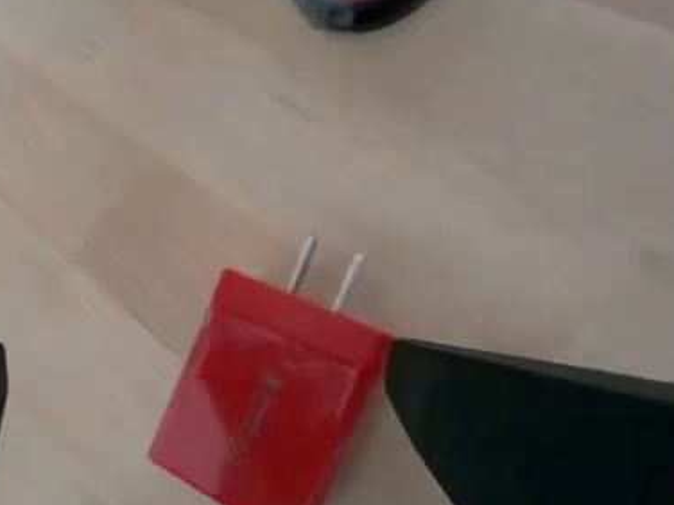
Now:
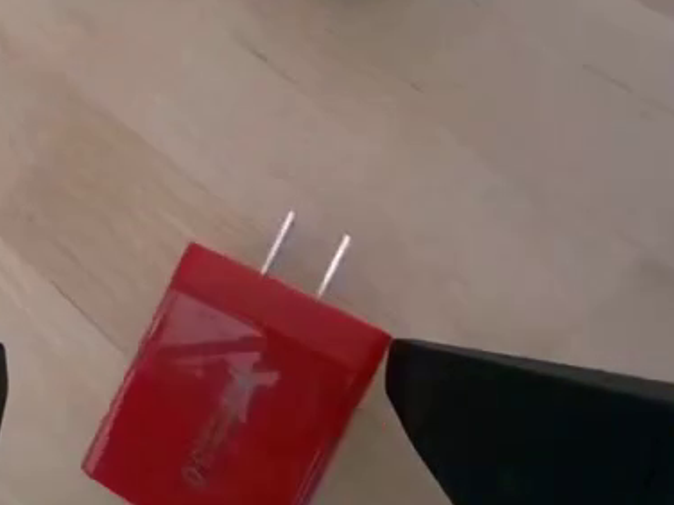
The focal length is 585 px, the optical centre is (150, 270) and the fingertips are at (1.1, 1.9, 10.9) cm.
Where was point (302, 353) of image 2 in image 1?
[319, 357]
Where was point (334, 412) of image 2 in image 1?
[347, 406]
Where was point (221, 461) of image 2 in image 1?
[257, 448]
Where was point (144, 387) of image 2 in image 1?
[192, 391]
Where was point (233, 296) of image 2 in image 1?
[262, 312]
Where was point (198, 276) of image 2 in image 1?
[232, 298]
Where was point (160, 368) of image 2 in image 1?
[204, 374]
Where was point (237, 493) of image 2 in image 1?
[272, 474]
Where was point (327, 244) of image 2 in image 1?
[348, 260]
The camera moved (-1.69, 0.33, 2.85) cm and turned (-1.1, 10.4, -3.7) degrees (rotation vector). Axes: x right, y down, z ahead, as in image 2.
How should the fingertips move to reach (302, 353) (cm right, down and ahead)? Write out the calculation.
Match in image 1: (319, 357)
Lens distortion: small
Without the rotation = (319, 357) rotated by (1.1, -10.4, 3.7) degrees = (203, 350)
Disparity in x = 203 - 302 = -99 px
Pixels from centre = 203 - 150 = 53 px
Depth = (focal length × move right - pixels from centre × move ahead) / disparity = (585 × (-1.69) - 53 × 2.85) / (-99) = (-988.65 - 151.05) / (-99) = -1139.7 / (-99) = 11.5 cm
Right of the camera = (x - centre x) × depth / focal length = (302 - 150) × 11.5 / 585 = 3.0 cm
Down from the camera = (y - centre y) × depth / focal length = (353 - 270) × 11.5 / 585 = 1.6 cm
Offset = (right, down, depth) - fingertips = (3.0, 1.6, 11.5) - (1.1, 1.9, 10.9) = (1.9, -0.3, 0.6) cm
Is that point where the fingertips would close? maybe
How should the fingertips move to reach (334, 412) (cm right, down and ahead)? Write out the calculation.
Match in image 1: (347, 406)
Lens distortion: small
Without the rotation = (347, 406) rotated by (1.1, -10.4, 3.7) degrees = (226, 397)
Disparity in x = 226 - 334 = -108 px
Pixels from centre = 226 - 150 = 76 px
Depth = (focal length × move right - pixels from centre × move ahead) / disparity = (585 × (-1.69) - 76 × 2.85) / (-108) = (-988.65 - 216.6) / (-108) = -1205.25 / (-108) = 11.2 cm
Right of the camera = (x - centre x) × depth / focal length = (334 - 150) × 11.2 / 585 = 3.5 cm
Down from the camera = (y - centre y) × depth / focal length = (412 - 270) × 11.2 / 585 = 2.7 cm
Offset = (right, down, depth) - fingertips = (3.5, 2.7, 11.2) - (1.1, 1.9, 10.9) = (2.4, 0.8, 0.3) cm
Is that point where the fingertips would close? maybe
